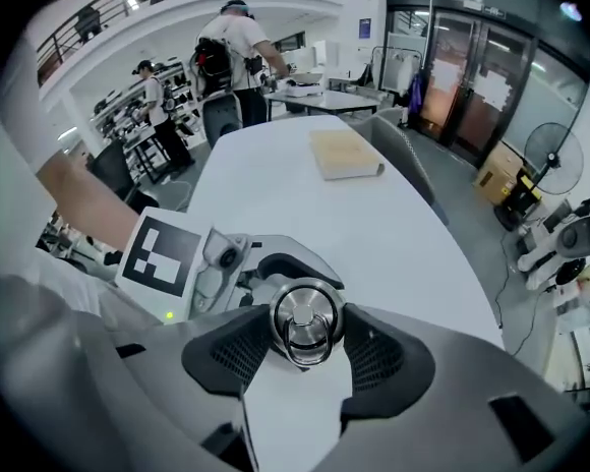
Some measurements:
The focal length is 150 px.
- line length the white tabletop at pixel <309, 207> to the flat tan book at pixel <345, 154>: 172 mm
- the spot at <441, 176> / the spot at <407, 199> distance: 2299 mm
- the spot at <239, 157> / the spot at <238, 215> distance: 284 mm
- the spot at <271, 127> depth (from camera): 608 mm
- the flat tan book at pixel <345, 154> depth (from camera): 343 mm
